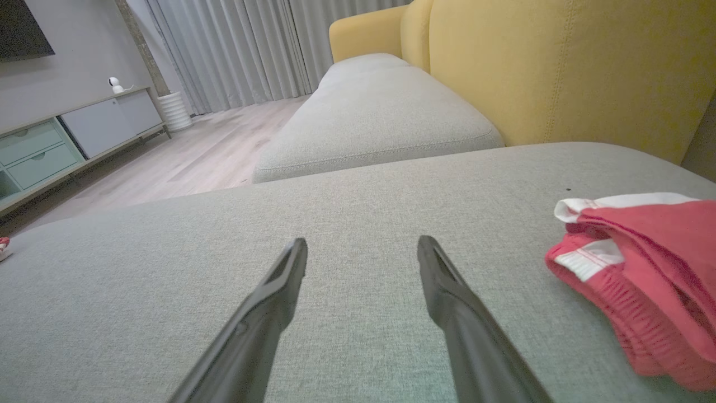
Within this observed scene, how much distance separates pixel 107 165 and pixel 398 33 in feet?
9.006

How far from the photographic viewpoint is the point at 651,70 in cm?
40.0

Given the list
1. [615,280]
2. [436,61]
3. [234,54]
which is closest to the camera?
[615,280]

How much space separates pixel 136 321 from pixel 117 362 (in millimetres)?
33

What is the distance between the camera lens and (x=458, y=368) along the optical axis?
68 millimetres

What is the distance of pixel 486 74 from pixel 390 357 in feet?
2.395

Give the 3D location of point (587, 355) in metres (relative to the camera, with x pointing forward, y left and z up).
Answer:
(0.143, -0.123, -0.070)

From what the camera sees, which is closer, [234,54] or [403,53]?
[403,53]

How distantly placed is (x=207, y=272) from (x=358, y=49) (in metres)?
2.746

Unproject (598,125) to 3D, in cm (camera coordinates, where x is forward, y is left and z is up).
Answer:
(45.7, -41.1, 16.9)

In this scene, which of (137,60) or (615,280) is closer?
(615,280)

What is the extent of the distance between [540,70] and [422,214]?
1.348 feet

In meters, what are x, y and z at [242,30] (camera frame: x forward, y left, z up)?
(3.099, 1.329, 2.223)

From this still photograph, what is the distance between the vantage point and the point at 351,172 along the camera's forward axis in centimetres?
39.3

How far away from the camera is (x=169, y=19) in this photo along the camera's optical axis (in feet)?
9.933

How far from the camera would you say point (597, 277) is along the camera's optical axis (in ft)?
0.472

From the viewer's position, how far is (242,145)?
202.2cm

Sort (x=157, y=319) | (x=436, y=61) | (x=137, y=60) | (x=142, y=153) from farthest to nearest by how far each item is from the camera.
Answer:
(x=137, y=60), (x=142, y=153), (x=436, y=61), (x=157, y=319)

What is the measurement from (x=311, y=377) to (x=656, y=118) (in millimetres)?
660

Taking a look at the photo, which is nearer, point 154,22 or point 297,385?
point 297,385

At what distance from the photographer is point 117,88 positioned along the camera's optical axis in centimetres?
230.1

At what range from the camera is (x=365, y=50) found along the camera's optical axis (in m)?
2.453

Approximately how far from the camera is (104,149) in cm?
199.6
